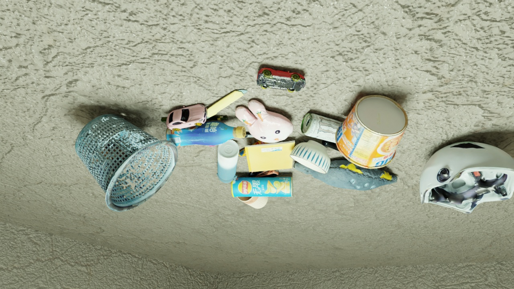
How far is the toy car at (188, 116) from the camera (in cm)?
94.2
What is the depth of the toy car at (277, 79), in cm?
79.8
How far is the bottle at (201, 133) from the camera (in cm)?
98.6
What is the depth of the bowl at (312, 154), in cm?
105.1
